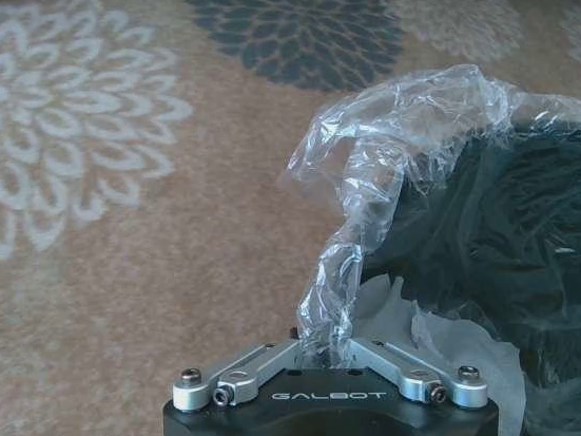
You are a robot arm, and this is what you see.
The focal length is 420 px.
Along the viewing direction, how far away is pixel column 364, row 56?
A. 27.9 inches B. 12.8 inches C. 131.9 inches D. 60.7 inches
A. 27.9 inches

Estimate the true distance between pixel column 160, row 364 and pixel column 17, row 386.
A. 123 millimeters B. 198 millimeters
A. 123 millimeters

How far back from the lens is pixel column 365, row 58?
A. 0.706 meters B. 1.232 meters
A. 0.706 meters

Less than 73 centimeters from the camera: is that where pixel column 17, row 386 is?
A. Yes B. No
A. Yes

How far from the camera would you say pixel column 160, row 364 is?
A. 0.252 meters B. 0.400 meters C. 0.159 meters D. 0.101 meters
B. 0.400 meters

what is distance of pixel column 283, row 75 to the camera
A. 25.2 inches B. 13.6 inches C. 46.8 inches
A. 25.2 inches

